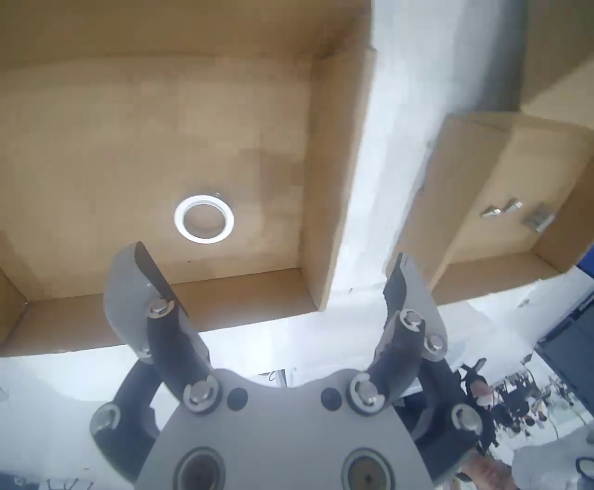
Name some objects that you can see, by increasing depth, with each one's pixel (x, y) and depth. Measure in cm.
1. silver metal fitting: [363, 468], 4.6 cm
2. silver metal fitting: [199, 397], 5.7 cm
3. silver metal fitting: [365, 396], 5.7 cm
4. silver metal fitting: [108, 415], 6.6 cm
5. silver metal fitting: [158, 307], 7.5 cm
6. silver metal fitting: [435, 343], 7.8 cm
7. silver metal fitting: [411, 319], 8.2 cm
8. cardboard box: [113, 114], 14.9 cm
9. white ring: [181, 209], 18.6 cm

